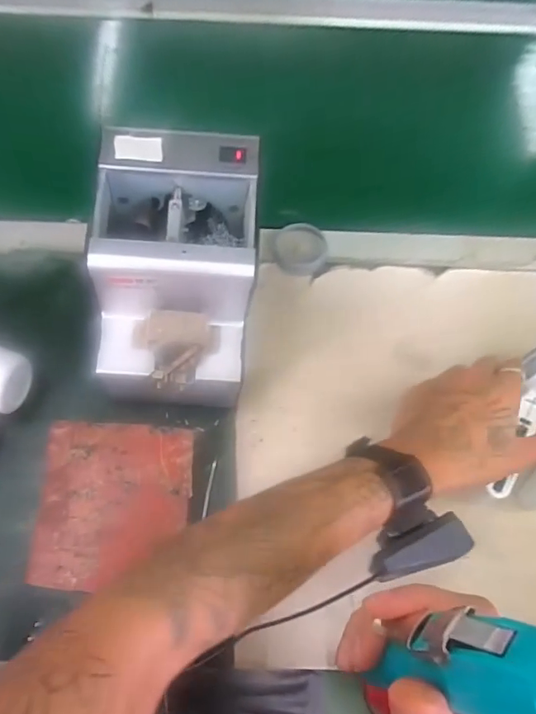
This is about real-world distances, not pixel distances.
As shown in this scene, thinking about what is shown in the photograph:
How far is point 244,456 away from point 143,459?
102mm

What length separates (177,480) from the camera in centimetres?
38.2

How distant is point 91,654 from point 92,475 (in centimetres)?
18.8

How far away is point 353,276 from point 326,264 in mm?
30

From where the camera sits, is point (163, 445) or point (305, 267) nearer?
point (163, 445)

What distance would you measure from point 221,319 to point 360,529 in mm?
198

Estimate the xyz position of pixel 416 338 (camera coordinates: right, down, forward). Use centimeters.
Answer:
(14.8, -1.2, 51.6)

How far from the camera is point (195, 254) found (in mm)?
350

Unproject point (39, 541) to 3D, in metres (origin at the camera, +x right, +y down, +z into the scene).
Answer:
(-0.185, 0.149, 0.333)

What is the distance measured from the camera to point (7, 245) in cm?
47.3

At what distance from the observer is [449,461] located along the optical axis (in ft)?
1.22

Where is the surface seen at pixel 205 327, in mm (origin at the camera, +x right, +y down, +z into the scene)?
(-53, -21, 389)

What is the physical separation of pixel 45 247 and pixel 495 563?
1.795 feet

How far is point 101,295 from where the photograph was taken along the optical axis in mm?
366

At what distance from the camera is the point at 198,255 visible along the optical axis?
0.35m

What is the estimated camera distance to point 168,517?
36.8cm

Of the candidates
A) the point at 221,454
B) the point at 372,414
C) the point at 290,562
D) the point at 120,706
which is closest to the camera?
the point at 120,706

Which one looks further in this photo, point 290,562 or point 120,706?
point 290,562

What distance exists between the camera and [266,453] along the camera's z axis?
1.464 ft

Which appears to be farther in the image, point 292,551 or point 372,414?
point 372,414

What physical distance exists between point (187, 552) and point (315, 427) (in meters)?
0.24

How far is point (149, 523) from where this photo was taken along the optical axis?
362mm

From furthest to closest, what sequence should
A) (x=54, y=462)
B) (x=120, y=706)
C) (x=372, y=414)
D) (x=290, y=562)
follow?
(x=372, y=414) → (x=54, y=462) → (x=290, y=562) → (x=120, y=706)
